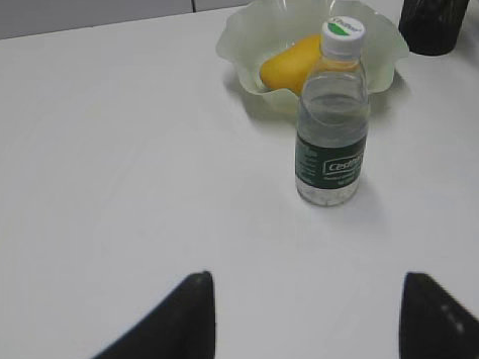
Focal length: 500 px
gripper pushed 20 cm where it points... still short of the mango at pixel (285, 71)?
yes
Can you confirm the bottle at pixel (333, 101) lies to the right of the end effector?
yes
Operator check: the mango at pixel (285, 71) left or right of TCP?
left
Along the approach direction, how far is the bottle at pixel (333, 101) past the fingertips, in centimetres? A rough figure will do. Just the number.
27
